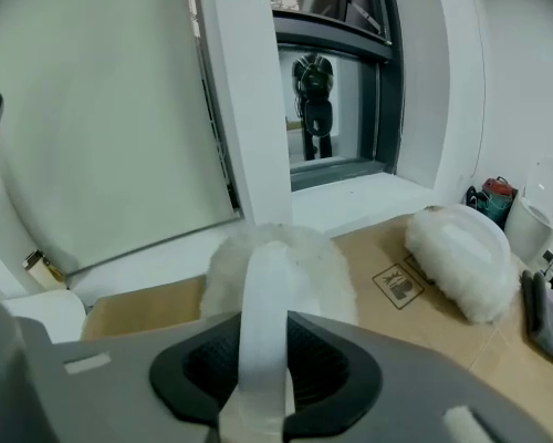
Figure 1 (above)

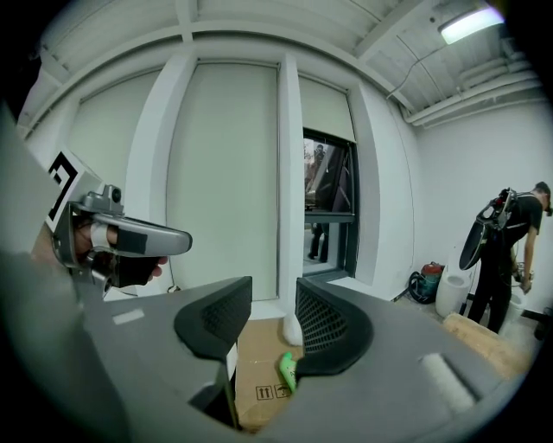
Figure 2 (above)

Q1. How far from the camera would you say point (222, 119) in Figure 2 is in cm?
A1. 81.2

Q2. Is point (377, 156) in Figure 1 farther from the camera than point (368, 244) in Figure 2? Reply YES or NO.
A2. NO.

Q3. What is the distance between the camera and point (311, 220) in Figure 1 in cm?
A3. 52.2

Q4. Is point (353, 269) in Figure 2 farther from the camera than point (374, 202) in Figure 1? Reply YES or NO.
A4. YES.

